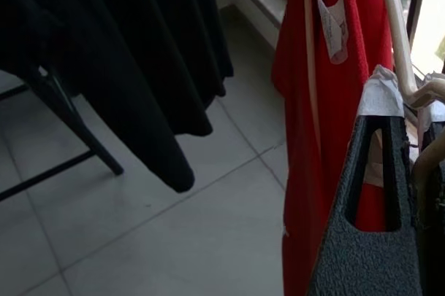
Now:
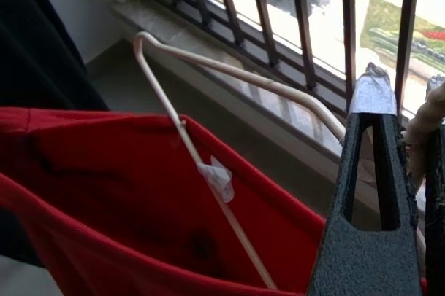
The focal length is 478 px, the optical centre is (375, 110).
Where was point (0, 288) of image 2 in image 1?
[77, 197]
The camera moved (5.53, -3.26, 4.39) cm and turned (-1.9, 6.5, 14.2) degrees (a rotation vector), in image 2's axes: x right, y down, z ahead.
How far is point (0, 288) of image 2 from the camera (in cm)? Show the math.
Same point in image 1: (77, 197)
Lens distortion: too large to triangulate
Depth ≈ 124.7 cm
